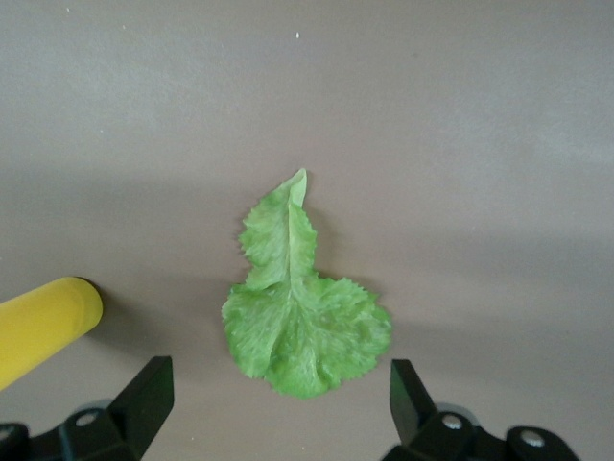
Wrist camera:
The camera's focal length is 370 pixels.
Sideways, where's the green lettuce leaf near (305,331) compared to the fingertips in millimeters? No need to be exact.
9 millimeters right

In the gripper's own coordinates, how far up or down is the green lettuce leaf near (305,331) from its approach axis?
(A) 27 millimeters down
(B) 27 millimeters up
(A)

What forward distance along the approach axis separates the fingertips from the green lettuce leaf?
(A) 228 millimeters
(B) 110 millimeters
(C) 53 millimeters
(B)

